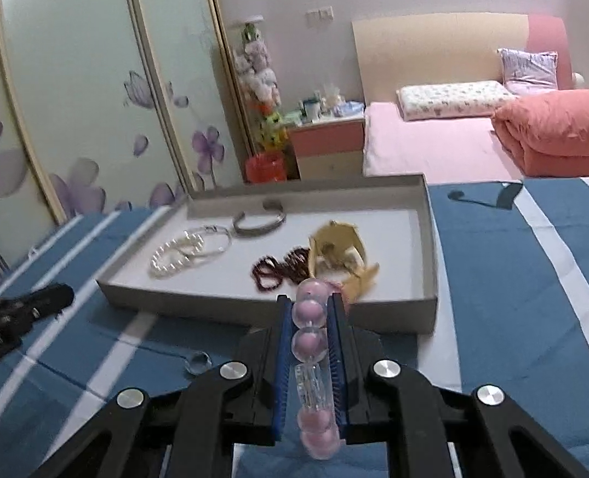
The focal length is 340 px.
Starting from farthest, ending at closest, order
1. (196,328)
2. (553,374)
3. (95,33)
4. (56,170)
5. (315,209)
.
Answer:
(95,33)
(56,170)
(315,209)
(196,328)
(553,374)

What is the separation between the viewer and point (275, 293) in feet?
0.975

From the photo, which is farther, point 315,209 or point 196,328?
point 315,209

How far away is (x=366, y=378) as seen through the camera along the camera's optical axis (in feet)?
0.241

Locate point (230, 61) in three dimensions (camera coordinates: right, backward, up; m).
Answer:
(-0.462, -2.107, 1.233)

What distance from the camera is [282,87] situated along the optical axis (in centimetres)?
215.8

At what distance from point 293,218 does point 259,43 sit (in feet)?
6.214

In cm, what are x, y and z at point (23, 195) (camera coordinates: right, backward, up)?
(-83.4, -78.5, 11.7)

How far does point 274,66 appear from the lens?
2.087 metres

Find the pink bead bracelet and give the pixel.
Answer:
[310, 347]

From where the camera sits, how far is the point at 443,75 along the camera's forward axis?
1788mm

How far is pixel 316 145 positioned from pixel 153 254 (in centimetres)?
171.5

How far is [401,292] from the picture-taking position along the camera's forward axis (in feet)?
0.861

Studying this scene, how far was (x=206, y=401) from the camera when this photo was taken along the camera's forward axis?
6.5 centimetres

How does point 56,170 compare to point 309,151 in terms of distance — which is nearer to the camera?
point 56,170

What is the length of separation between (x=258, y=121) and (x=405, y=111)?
97.7 cm

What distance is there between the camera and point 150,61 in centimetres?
135.8

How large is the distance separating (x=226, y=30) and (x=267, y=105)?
64.0 centimetres
